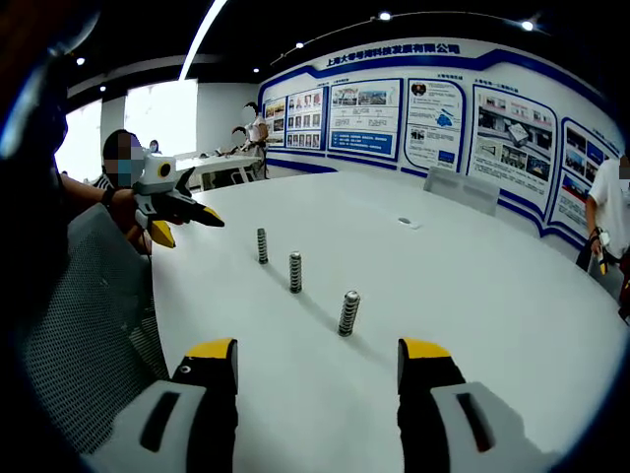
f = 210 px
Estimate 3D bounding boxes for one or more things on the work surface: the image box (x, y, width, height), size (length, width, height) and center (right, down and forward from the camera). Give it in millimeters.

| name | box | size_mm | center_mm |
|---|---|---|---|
| metal spring | [338, 291, 22, 46] | [14, 11, 58] | [33, 83, 200] |

